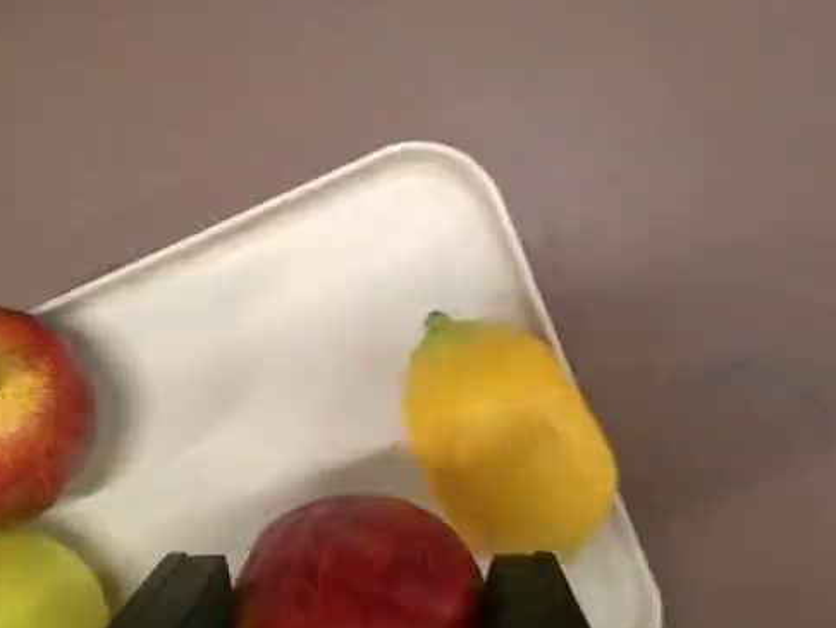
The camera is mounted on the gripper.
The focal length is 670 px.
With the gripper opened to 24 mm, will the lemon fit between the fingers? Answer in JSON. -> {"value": false}
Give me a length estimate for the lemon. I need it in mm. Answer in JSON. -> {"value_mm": 90}
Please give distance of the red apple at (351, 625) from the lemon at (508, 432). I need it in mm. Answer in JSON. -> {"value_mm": 88}
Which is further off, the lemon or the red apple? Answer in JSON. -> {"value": "lemon"}
